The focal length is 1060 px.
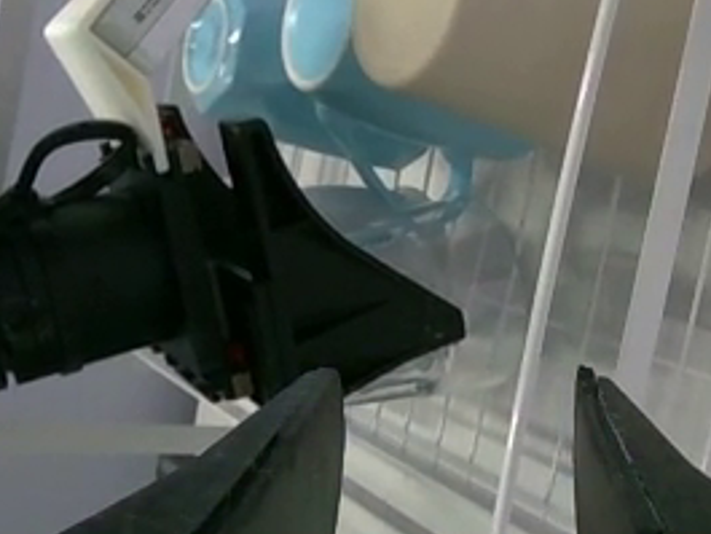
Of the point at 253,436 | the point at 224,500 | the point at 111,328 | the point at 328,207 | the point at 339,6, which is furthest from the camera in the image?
the point at 328,207

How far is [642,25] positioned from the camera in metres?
0.33

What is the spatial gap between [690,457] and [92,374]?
0.52 m

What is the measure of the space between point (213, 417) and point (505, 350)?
302 mm

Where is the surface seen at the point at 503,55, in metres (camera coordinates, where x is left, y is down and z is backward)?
(-0.045, -0.064, -0.315)

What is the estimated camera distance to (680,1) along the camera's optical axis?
335 millimetres

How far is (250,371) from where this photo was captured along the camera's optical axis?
35.8 cm

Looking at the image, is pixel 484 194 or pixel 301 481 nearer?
pixel 301 481

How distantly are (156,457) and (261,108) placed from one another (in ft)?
1.51

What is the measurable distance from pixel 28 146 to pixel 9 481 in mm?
249

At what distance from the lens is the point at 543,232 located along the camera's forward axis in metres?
0.52

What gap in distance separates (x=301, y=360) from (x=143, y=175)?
0.08m

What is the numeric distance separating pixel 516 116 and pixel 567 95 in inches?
0.72

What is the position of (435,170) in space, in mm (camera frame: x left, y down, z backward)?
(-46, -54, -591)

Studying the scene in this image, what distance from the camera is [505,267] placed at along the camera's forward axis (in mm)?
536

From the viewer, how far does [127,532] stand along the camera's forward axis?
0.09 m

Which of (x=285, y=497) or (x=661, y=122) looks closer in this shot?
(x=285, y=497)

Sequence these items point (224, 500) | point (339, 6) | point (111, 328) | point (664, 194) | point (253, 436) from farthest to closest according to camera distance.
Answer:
point (339, 6)
point (111, 328)
point (664, 194)
point (253, 436)
point (224, 500)

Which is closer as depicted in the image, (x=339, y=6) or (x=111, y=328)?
(x=111, y=328)

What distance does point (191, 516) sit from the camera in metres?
0.10

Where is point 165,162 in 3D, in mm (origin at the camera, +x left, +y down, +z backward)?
(59, -33, -339)

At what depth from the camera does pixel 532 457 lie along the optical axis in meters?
0.51

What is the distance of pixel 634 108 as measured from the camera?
1.120 ft
